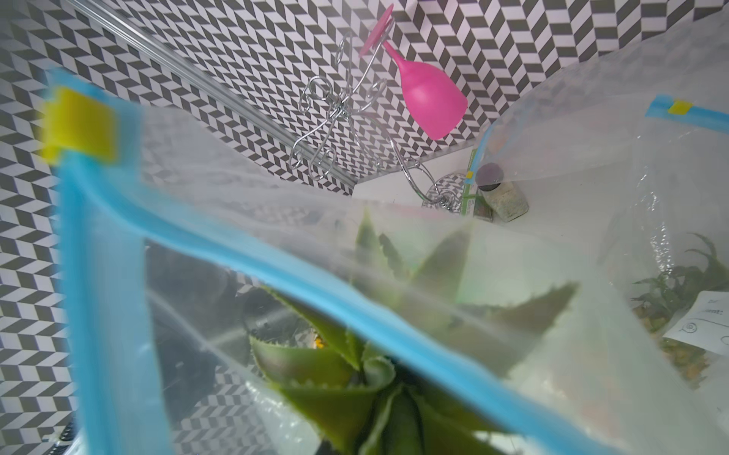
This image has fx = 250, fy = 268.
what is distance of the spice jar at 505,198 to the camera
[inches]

17.4 in

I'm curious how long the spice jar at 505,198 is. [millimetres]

112 mm

